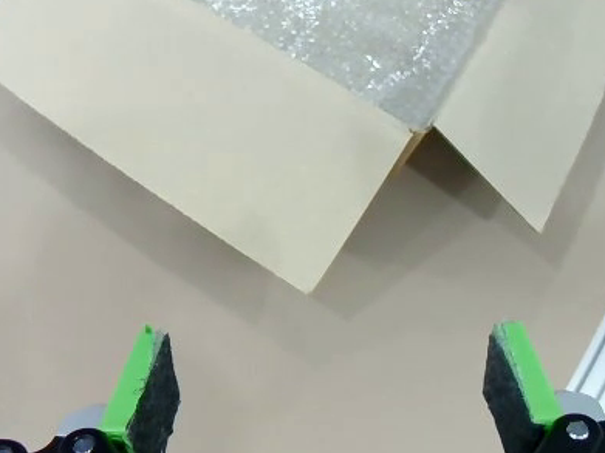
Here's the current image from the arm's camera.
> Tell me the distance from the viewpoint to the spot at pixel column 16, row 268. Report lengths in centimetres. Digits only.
41.1
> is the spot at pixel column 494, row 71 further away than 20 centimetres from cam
Yep
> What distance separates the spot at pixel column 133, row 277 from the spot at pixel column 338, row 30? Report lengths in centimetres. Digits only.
25.7
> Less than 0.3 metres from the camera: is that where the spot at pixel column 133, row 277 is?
Nope
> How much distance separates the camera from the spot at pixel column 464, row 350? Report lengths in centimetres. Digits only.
41.1
